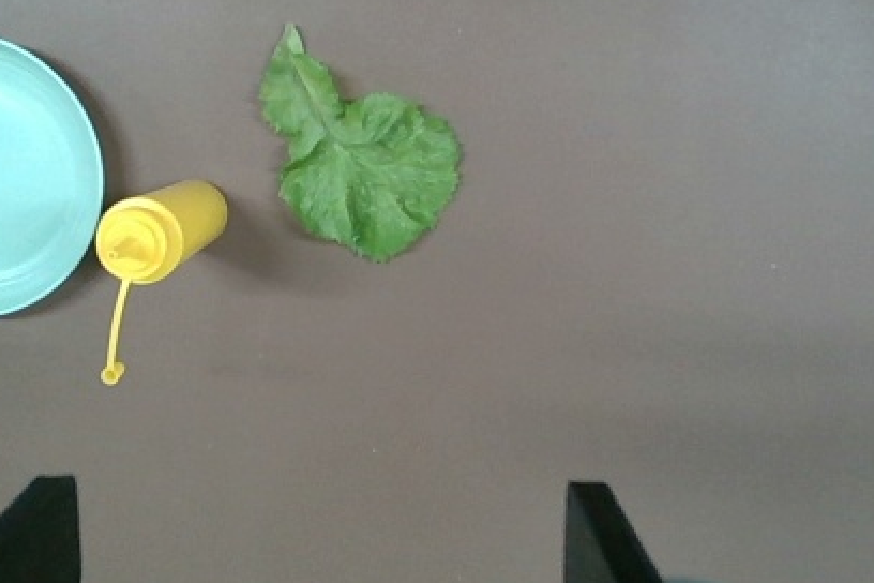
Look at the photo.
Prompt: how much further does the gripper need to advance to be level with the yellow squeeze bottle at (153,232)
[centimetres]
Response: 27.8 cm

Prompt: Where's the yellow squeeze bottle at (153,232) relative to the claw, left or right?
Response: left

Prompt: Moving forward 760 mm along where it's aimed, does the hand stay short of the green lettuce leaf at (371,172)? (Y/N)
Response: N

